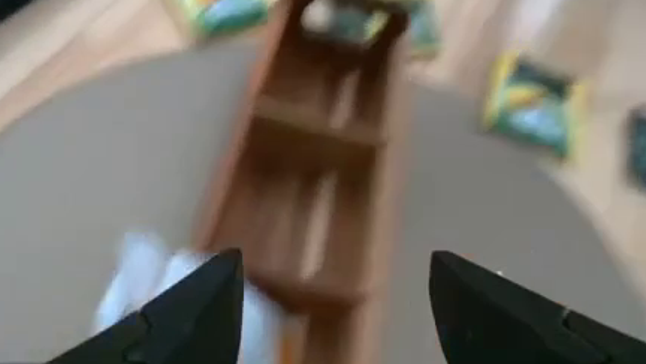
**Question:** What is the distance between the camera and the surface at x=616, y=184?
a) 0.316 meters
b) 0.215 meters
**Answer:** a

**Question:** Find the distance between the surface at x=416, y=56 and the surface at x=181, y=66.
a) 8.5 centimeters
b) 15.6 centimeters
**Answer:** b

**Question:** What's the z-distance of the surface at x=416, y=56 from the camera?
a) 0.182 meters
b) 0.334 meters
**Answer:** b

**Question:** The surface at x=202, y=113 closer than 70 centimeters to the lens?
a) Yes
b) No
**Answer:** a

